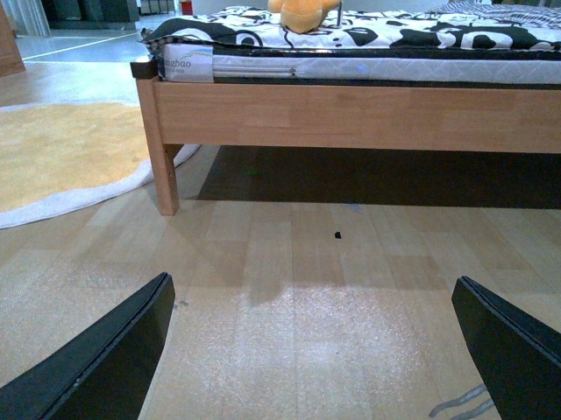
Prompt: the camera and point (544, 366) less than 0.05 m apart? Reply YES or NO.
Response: NO

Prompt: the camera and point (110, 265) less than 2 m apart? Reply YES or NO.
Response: YES

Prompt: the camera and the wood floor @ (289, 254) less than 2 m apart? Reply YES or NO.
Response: YES

